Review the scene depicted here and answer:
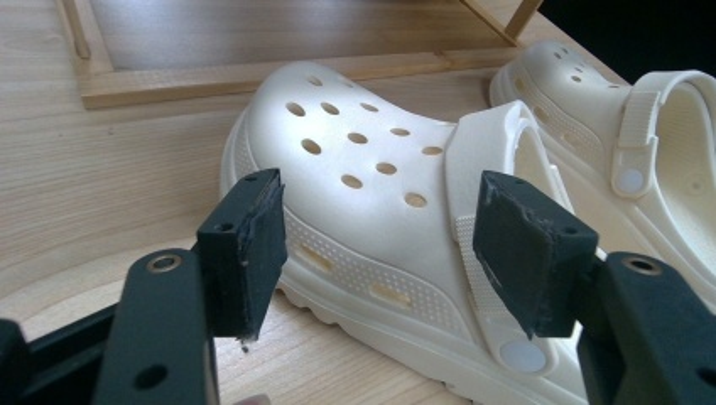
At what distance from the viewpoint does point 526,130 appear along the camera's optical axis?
0.538 feet

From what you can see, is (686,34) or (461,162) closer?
(461,162)

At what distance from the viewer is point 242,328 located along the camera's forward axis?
8.2 centimetres

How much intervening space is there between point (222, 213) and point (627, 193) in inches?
10.60

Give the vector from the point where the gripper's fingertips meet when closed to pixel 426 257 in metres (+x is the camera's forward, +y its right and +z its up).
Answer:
(0.038, 0.022, -0.026)

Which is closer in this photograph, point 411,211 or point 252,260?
point 252,260

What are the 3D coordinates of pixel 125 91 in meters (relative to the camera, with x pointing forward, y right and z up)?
(0.218, -0.139, 0.066)

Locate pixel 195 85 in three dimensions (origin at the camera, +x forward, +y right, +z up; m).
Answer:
(0.239, -0.107, 0.077)

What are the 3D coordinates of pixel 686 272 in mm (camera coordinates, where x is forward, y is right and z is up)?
(232, 210, -45)

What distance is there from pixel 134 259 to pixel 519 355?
0.17 meters

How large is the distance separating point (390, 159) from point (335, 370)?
0.329 feet

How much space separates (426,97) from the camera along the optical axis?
0.33 meters

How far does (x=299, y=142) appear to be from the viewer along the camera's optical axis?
0.543 ft

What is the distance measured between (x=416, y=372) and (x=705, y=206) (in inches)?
9.77

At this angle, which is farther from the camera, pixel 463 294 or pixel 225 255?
pixel 463 294

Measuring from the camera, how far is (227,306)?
80 mm

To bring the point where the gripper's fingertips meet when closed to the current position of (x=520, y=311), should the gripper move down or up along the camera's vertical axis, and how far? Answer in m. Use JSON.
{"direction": "down", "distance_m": 0.031}

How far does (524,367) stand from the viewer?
0.14m

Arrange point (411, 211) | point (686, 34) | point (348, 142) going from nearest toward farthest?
1. point (411, 211)
2. point (348, 142)
3. point (686, 34)

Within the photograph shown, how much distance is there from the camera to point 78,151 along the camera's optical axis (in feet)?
0.64

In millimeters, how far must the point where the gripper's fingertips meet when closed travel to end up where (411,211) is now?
48

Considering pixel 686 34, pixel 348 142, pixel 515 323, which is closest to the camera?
pixel 515 323

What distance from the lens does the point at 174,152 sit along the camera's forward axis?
0.21 m

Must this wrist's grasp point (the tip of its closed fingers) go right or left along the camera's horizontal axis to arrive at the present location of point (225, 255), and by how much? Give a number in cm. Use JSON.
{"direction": "left", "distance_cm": 3.2}

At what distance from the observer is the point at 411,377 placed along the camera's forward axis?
17.6cm

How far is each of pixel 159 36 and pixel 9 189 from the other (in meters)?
0.15

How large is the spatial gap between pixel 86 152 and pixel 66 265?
6.7 cm
